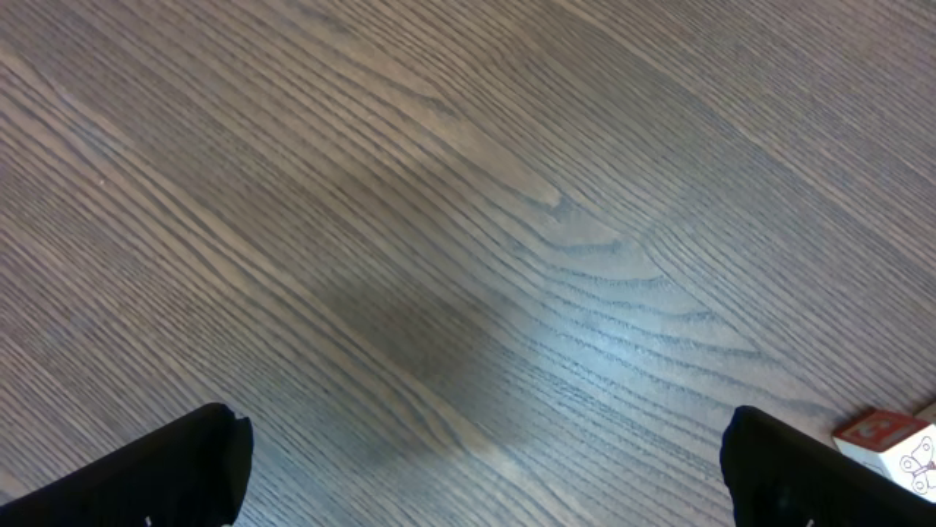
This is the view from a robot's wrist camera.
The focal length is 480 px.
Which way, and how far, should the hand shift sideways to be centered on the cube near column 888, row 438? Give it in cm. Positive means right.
+20.0
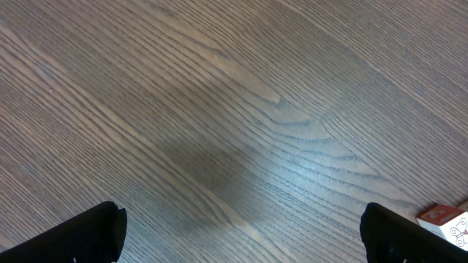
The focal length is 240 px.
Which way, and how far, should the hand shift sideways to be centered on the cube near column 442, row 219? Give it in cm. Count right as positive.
+19.9
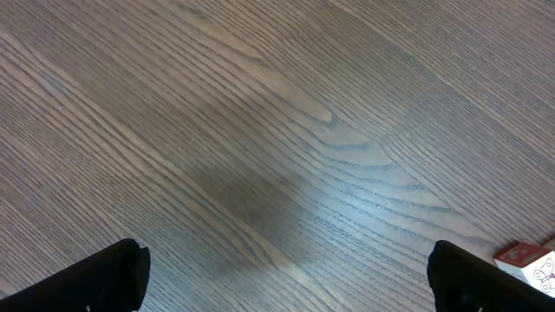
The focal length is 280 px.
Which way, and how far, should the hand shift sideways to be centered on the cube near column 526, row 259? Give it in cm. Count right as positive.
+20.0
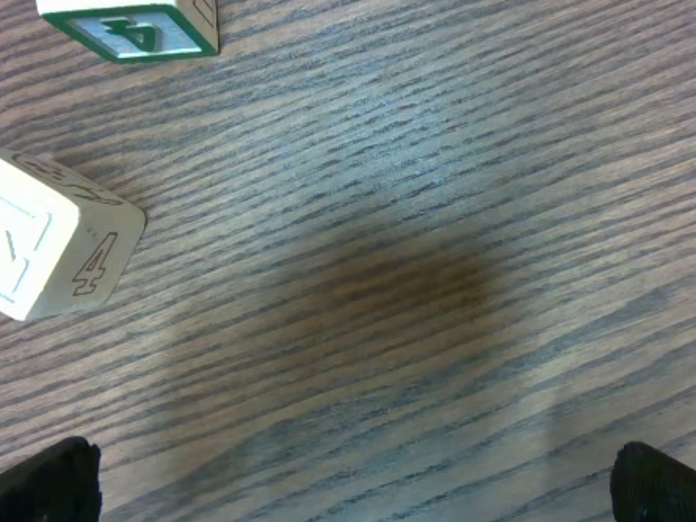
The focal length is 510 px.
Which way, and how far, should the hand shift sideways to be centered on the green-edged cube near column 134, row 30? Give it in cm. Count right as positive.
-5.5
